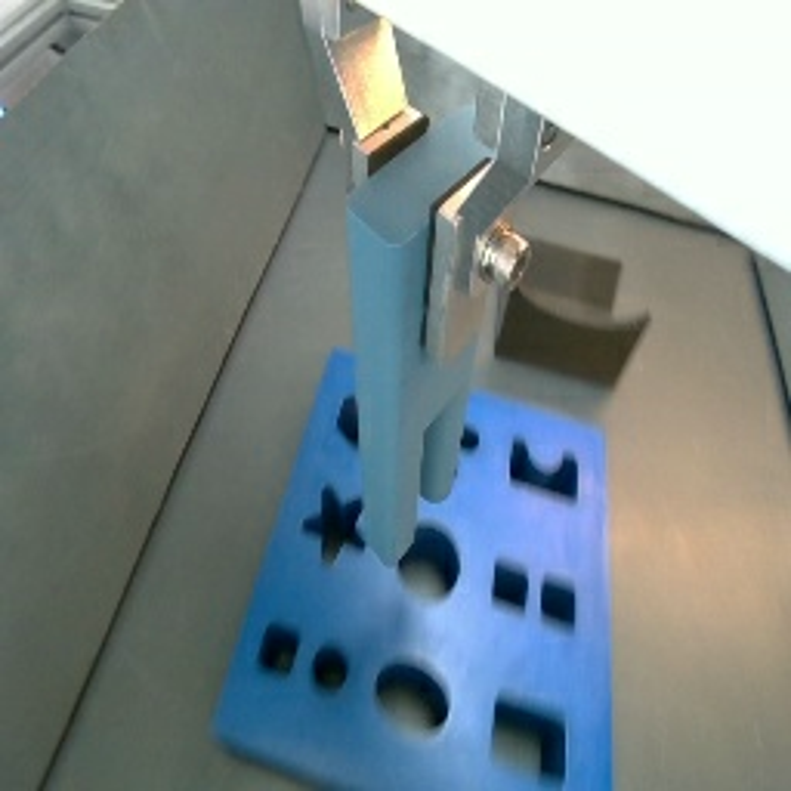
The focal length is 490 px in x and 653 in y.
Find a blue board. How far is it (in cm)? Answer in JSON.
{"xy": [480, 659], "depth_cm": 30.3}
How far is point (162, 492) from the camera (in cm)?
38.6
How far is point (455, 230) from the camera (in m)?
0.112
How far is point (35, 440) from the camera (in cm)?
32.3
